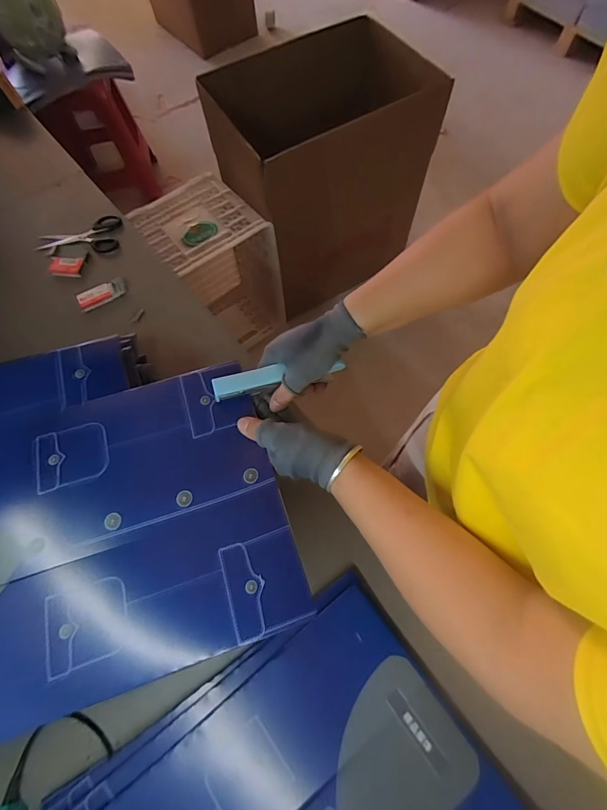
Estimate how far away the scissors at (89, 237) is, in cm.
68.3
